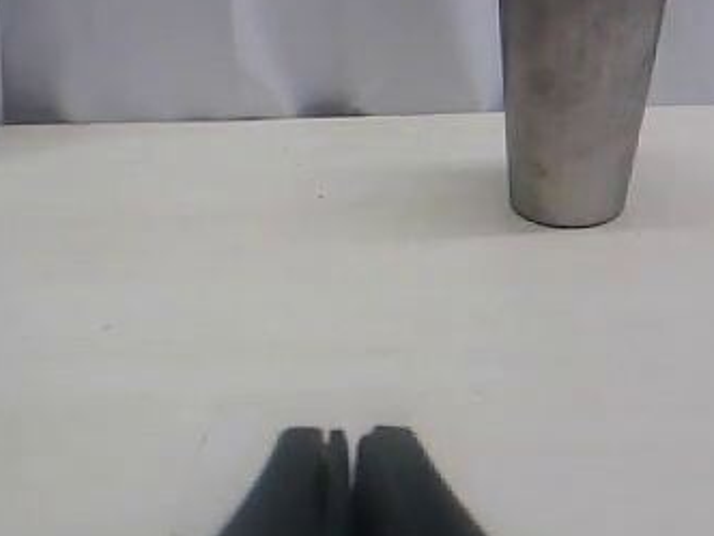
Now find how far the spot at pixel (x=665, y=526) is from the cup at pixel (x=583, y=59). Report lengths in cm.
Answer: 22.6 cm
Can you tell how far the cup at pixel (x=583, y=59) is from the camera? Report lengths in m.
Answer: 0.495 m
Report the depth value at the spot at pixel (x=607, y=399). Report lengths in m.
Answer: 0.430 m
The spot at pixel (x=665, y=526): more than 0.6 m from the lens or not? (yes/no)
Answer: no
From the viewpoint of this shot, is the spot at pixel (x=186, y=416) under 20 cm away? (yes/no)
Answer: no
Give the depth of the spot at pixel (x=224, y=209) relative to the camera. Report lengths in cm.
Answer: 59.1 cm
